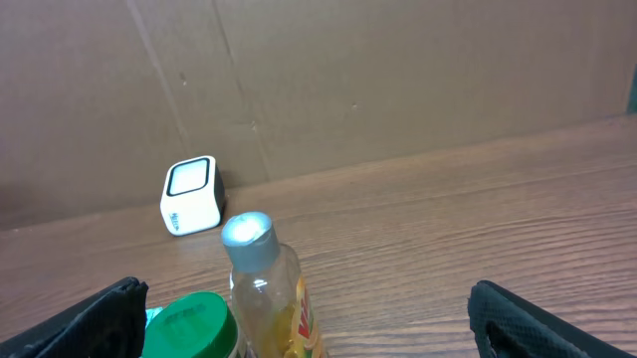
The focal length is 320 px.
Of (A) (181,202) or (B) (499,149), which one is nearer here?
(A) (181,202)

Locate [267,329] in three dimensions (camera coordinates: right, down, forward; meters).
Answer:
(-0.030, 0.093, 0.197)

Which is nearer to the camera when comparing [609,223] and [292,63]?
[609,223]

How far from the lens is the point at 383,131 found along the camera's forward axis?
60.3cm

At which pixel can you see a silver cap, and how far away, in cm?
[249,231], 18.5 cm

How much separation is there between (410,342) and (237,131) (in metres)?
0.48

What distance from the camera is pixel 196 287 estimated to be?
1.328 feet

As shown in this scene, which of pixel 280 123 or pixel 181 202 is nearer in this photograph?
pixel 181 202

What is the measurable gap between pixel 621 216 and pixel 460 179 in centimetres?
18.9

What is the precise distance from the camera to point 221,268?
16.98 inches

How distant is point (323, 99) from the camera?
1.916 ft

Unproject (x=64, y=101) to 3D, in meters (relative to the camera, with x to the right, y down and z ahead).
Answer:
(-0.489, -0.147, 0.621)

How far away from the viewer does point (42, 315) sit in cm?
42.5

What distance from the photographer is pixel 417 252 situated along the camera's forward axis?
37.5 centimetres

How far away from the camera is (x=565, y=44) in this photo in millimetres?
519

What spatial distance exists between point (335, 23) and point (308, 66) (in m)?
0.08

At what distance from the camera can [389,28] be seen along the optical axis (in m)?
0.53

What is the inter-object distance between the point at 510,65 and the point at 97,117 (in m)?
0.77
